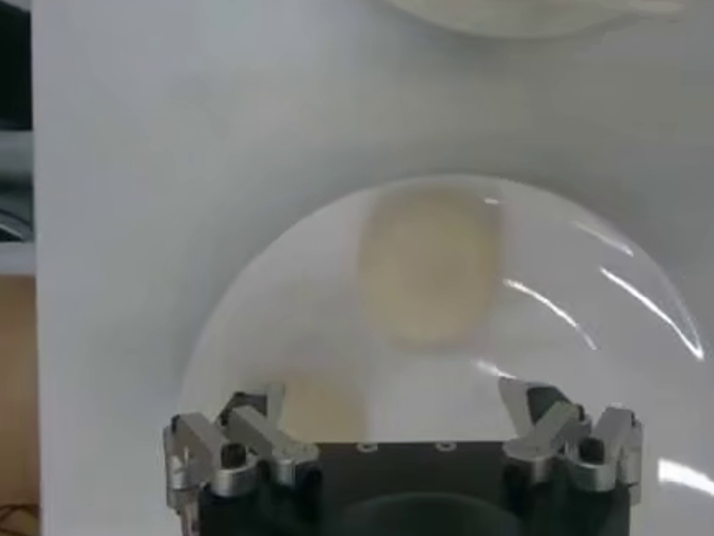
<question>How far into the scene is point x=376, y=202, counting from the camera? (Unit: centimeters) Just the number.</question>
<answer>29.6</answer>
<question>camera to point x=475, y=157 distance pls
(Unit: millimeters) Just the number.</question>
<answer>321</answer>
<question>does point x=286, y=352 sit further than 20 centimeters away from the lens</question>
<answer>Yes.</answer>
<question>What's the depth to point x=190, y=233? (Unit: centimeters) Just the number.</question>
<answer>32.1</answer>
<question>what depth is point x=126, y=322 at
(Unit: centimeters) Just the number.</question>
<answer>32.1</answer>
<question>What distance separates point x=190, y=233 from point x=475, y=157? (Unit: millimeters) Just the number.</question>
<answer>174</answer>
